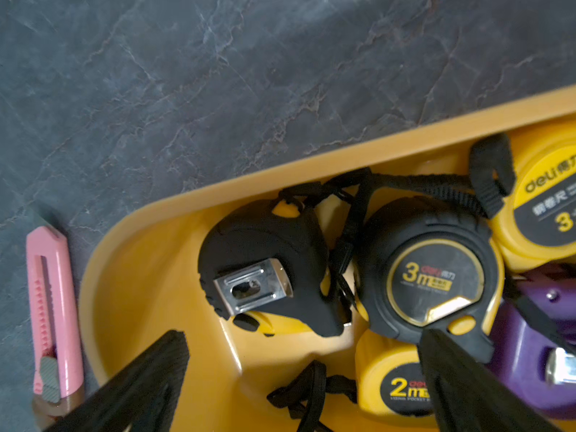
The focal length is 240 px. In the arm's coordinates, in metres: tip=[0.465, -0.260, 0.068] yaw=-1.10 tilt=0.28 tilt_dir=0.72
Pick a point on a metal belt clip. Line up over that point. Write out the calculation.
Metal belt clip: pixel (267, 268)
Where the gripper would land: (299, 324)
Offset right in the picture ≈ -0.013 m
Offset up in the picture ≈ 0.025 m
Picture right, in the arm's axes = (cos(yaw), sin(yaw)) = (cos(-1.10), sin(-1.10)) = (0.454, -0.891)
Picture up, in the arm's axes = (-sin(yaw), cos(yaw)) = (0.891, 0.454)
Move = offset right × picture right + offset up × picture up = -0.013 × (0.454, -0.891) + 0.025 × (0.891, 0.454) = (0.016, 0.023) m
Target = tip + move = (0.465, -0.260) + (0.016, 0.023) = (0.481, -0.237) m
Distance to move = √(0.016² + 0.023²) = 0.028 m
Lined up before the move (within 0.02 m)? 0.028 ≥ 0.02, so no
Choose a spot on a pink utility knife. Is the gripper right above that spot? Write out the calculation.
Pink utility knife: pixel (53, 310)
Where the gripper would land: (299, 324)
Offset right in the picture ≈ -0.156 m
Offset up in the picture ≈ -0.018 m (measured in the arm's xy plane; from this camera angle, the point appears above the landing spot)
Picture right, in the arm's axes = (cos(yaw), sin(yaw)) = (cos(-1.10), sin(-1.10)) = (0.454, -0.891)
Picture up, in the arm's axes = (-sin(yaw), cos(yaw)) = (0.891, 0.454)
Move = offset right × picture right + offset up × picture up = -0.156 × (0.454, -0.891) + (-0.018) × (0.891, 0.454) = (-0.087, 0.131) m
Target = tip + move = (0.465, -0.260) + (-0.087, 0.131) = (0.378, -0.129) m
Distance to move = √((-0.087)² + 0.131²) = 0.157 m
Lined up (within 0.02 m)? 0.157 ≥ 0.02, so no
